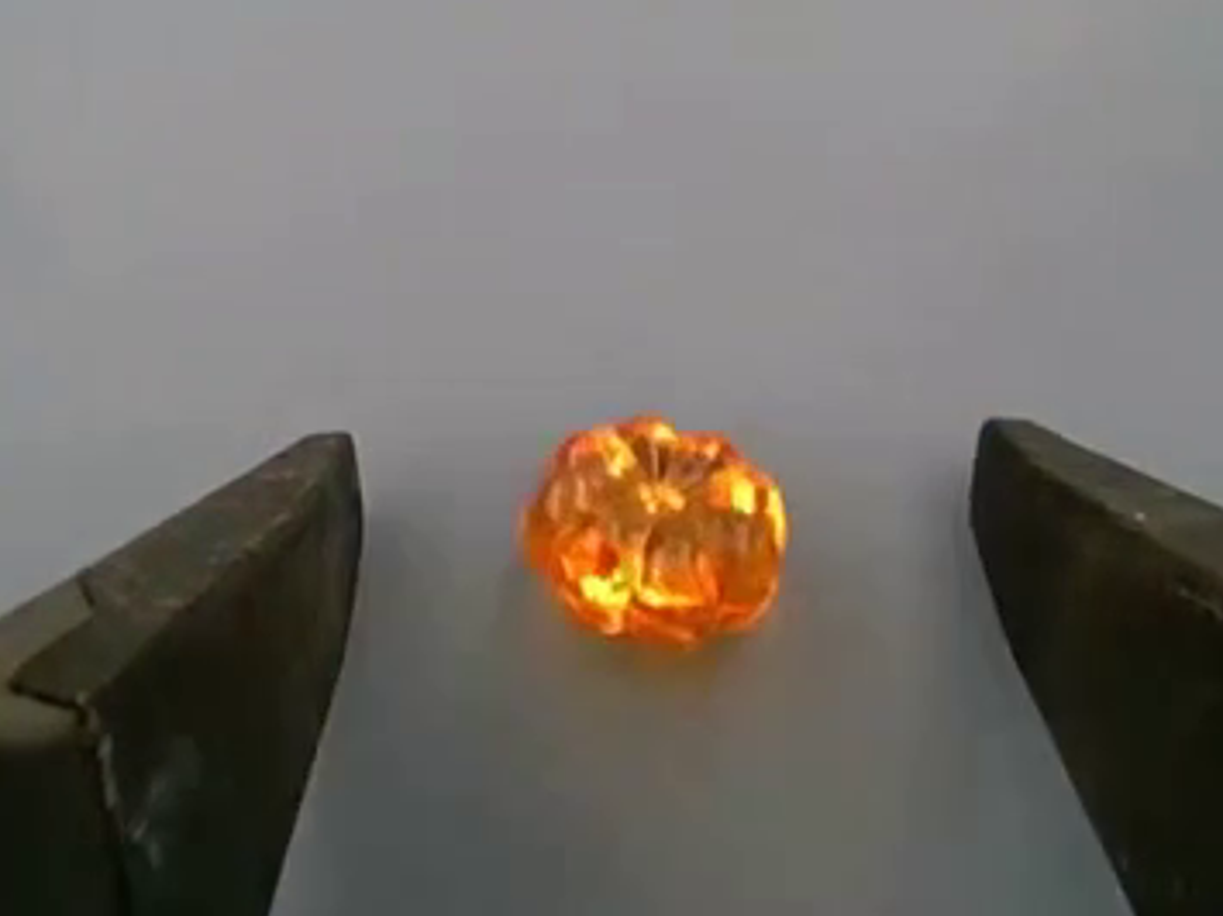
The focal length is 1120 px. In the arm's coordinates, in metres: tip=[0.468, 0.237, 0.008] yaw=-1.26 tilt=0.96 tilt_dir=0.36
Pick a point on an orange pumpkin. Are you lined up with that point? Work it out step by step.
Orange pumpkin: at (656, 525)
Spot straight below the gripper: (666, 490)
Offset right in the picture ≈ -0.001 m
Offset up in the picture ≈ -0.007 m
Picture right, in the arm's axes = (cos(yaw), sin(yaw)) = (cos(-1.26), sin(-1.26)) = (0.306, -0.952)
Picture up, in the arm's axes = (-sin(yaw), cos(yaw)) = (0.952, 0.306)
Move = offset right × picture right + offset up × picture up = -0.001 × (0.306, -0.952) + (-0.007) × (0.952, 0.306) = (-0.007, -0.001) m
Goal = tip + move = (0.468, 0.237) + (-0.007, -0.001) = (0.461, 0.236) m
Length of the move = √((-0.007)² + (-0.001)²) = 0.007 m
Lined up (within 0.02 m)? 0.007 < 0.02, so yes
